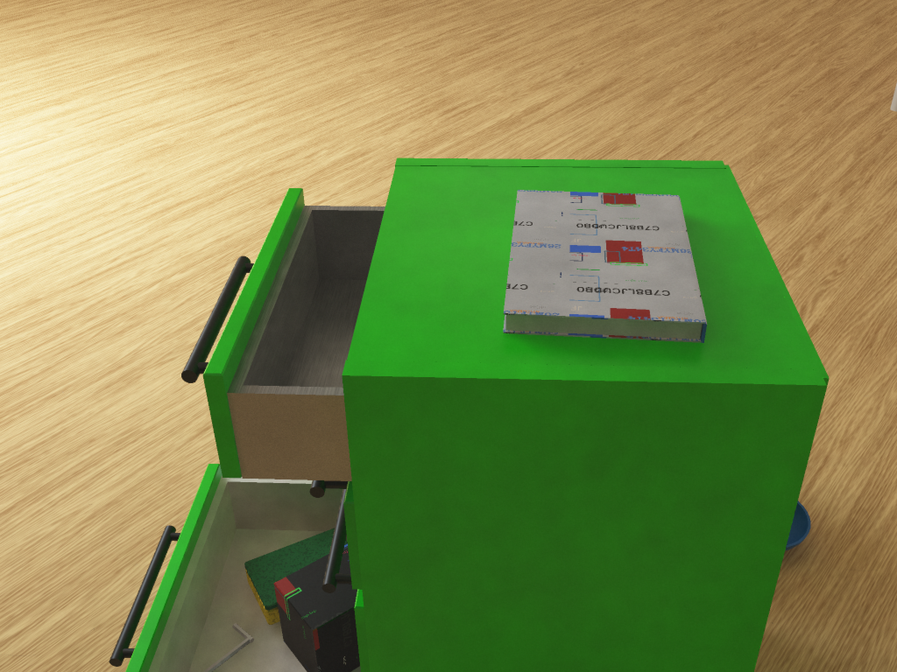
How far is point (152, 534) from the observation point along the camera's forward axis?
3.782 ft

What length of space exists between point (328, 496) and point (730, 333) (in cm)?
51.7

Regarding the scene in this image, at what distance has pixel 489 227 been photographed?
0.682 m

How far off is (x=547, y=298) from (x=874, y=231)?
1426 mm

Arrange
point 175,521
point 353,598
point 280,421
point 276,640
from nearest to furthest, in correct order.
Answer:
1. point 280,421
2. point 353,598
3. point 276,640
4. point 175,521

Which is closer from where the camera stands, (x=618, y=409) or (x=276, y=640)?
(x=618, y=409)

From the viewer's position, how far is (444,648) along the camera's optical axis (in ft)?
2.160

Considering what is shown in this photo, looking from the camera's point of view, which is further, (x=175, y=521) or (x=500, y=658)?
(x=175, y=521)

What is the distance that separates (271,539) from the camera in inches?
38.56

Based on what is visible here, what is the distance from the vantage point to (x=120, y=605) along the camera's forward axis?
1.062 metres

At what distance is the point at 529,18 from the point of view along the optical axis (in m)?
3.014

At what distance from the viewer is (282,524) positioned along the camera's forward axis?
98.6cm

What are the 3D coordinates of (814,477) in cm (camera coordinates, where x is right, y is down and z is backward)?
(46.9, 18.1, -122.0)

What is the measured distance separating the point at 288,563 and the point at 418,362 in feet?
1.466

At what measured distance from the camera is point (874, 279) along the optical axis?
5.355 ft

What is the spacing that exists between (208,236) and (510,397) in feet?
4.515

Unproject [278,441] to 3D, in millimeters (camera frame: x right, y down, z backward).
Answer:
(-106, 66, -594)
